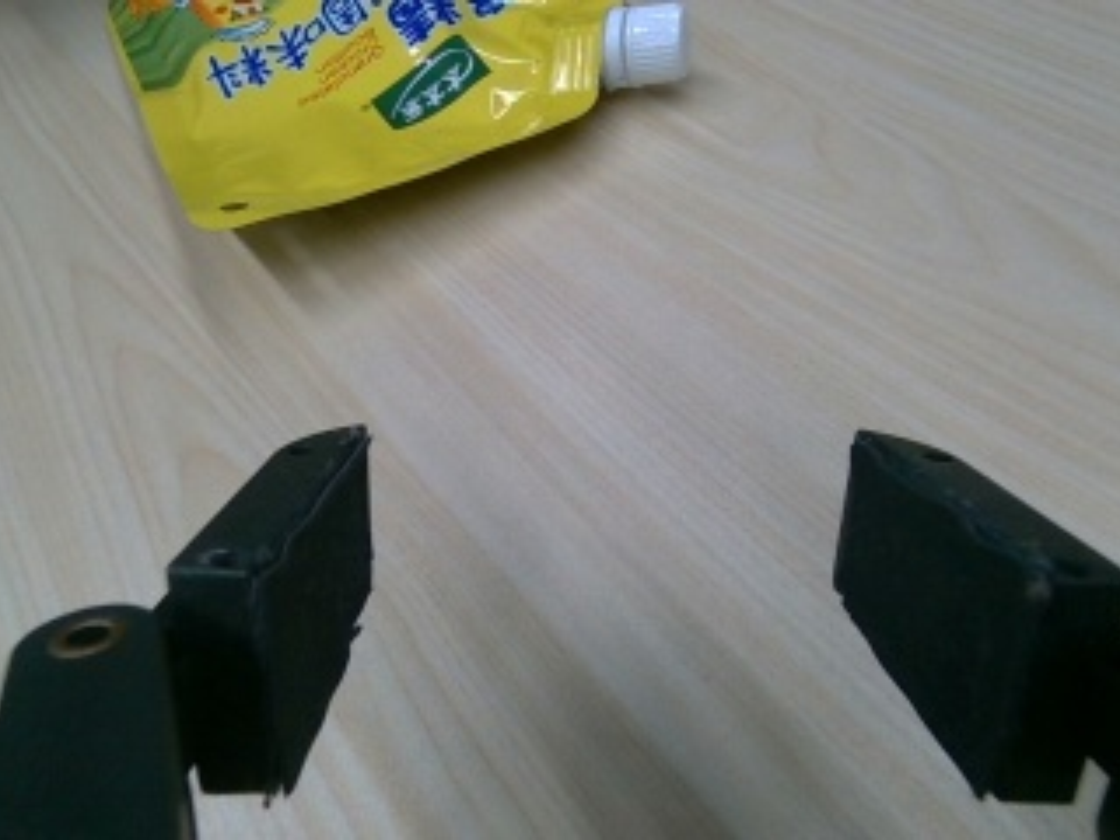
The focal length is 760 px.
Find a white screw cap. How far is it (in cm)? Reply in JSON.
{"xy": [649, 50], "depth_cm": 21.0}
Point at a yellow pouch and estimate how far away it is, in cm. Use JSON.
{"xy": [313, 96], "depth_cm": 22.7}
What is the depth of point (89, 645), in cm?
6.4
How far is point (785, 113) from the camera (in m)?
0.210
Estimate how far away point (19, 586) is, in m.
0.158
